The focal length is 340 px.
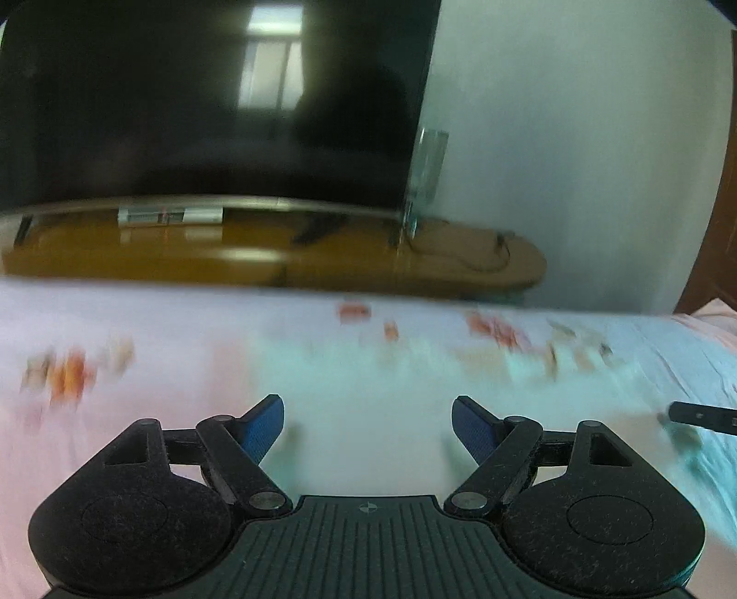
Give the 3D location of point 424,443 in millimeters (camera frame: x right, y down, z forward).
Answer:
(31, 70, 187)

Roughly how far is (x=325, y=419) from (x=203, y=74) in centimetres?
70.4

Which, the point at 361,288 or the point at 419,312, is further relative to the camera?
the point at 361,288

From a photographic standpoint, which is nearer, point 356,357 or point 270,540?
point 270,540

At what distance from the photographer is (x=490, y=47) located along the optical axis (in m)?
0.74

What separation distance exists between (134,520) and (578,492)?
90mm

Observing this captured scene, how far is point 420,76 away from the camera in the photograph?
57.7 cm

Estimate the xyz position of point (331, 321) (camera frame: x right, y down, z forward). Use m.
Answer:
(-0.031, 0.001, 0.282)

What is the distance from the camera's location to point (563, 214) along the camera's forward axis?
1.06 metres

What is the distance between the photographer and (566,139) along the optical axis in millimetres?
911

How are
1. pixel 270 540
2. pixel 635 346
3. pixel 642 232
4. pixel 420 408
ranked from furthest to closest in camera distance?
pixel 642 232 → pixel 635 346 → pixel 420 408 → pixel 270 540

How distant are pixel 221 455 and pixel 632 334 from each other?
48.0 centimetres

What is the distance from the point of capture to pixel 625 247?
1.16m

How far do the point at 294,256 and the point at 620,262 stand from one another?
136.3 cm

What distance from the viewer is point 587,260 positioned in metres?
1.17

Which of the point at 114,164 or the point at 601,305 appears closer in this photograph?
the point at 114,164

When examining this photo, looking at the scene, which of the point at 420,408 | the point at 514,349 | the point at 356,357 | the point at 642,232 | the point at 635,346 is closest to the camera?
the point at 420,408

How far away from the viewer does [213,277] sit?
576 mm

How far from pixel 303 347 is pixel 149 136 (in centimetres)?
65.8

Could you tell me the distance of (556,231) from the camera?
1091 mm

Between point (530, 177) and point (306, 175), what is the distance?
2.450ft

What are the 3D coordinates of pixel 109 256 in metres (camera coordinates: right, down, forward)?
(-0.521, -0.127, 0.538)

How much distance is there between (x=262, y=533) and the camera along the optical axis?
0.05m
